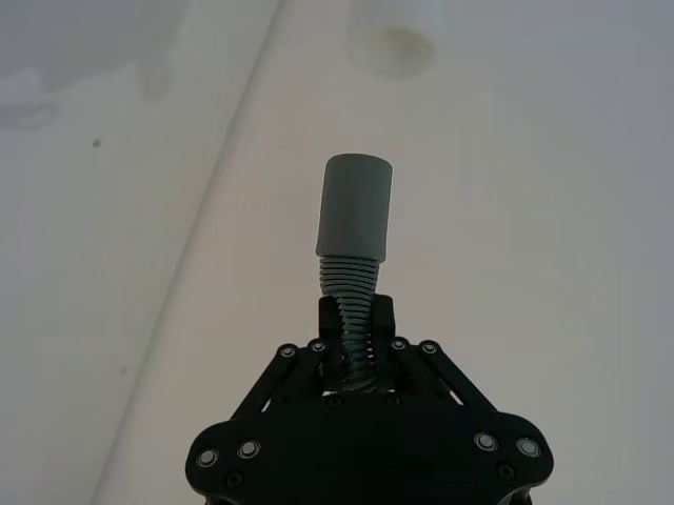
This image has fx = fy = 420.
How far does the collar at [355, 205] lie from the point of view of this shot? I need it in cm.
Estimated at 16.5 cm.

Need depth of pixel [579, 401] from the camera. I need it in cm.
Its depth is about 35.2 cm.

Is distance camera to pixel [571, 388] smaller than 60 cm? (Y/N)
Y

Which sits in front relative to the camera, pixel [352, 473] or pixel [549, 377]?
Pixel [352, 473] is nearer the lens.

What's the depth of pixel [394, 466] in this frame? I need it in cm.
It's about 9.9 cm away.

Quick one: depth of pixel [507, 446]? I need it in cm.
Depth: 10.3 cm.

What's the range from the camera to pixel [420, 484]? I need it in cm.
Roughly 9.5 cm from the viewpoint.

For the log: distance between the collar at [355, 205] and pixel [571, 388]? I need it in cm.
Estimated: 30.4 cm.

